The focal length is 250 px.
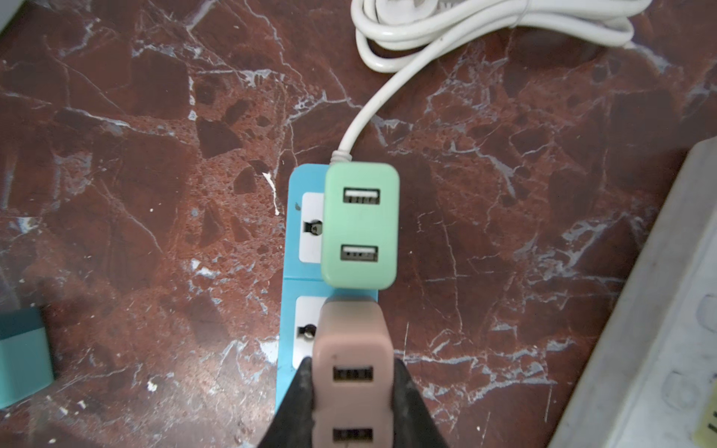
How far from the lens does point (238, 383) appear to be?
15.5cm

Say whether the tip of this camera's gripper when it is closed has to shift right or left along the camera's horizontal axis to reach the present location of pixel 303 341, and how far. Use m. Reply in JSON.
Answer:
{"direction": "left", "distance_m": 0.021}

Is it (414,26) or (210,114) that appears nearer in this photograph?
(414,26)

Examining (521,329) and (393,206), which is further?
(521,329)

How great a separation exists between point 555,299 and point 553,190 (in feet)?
0.215

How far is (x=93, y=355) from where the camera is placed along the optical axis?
6.09 inches

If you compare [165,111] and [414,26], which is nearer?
[414,26]

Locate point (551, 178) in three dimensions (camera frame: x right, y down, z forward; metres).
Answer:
(0.133, -0.029, 0.165)

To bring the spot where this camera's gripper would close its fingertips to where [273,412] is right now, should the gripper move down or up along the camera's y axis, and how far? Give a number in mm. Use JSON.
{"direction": "down", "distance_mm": 56}

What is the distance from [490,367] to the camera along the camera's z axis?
0.517ft

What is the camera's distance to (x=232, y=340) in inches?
6.15

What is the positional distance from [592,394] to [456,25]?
8.37 inches

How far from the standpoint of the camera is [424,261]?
16.1 centimetres

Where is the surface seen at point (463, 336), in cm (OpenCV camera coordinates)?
(7.2, 6.5, 15.8)

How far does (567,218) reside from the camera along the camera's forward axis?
164 millimetres

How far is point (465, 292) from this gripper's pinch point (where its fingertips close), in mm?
100

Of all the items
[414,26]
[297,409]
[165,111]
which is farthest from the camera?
[165,111]

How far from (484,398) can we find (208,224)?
0.657 ft

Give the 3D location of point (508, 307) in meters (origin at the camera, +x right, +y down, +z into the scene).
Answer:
(0.101, 0.049, 0.160)

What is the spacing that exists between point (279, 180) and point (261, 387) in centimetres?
12.0

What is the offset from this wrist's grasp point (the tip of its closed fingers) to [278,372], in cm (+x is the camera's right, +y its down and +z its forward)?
(-3.4, 1.8, 3.1)

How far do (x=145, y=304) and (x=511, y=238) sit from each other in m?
0.234

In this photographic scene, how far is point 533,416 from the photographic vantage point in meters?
0.156

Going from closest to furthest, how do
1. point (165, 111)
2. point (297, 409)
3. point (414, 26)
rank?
point (297, 409) < point (414, 26) < point (165, 111)

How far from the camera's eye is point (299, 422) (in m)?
0.067

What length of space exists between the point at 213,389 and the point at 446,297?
0.153m

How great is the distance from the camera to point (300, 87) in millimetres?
166
